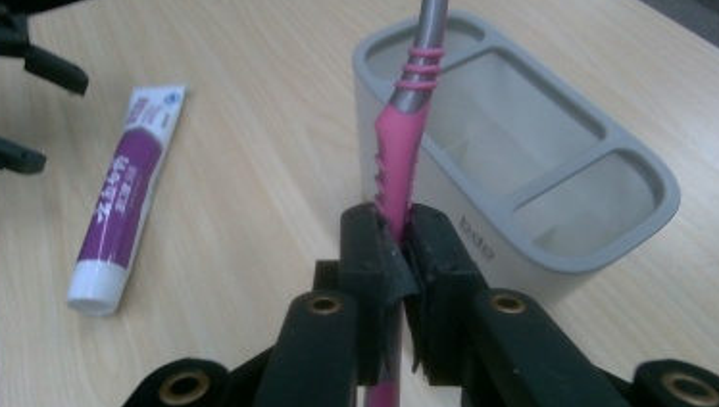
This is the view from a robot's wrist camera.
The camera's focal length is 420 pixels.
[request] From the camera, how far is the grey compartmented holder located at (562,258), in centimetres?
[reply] Roughly 15 centimetres.
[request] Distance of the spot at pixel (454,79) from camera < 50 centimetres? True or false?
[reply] true
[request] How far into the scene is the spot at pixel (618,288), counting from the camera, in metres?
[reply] About 0.26 metres.
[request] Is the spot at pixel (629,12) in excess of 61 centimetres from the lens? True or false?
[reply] false
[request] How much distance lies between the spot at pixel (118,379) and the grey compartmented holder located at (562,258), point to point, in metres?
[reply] Around 0.24 metres, point to point.
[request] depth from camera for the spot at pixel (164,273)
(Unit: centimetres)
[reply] I'd estimate 27 centimetres.
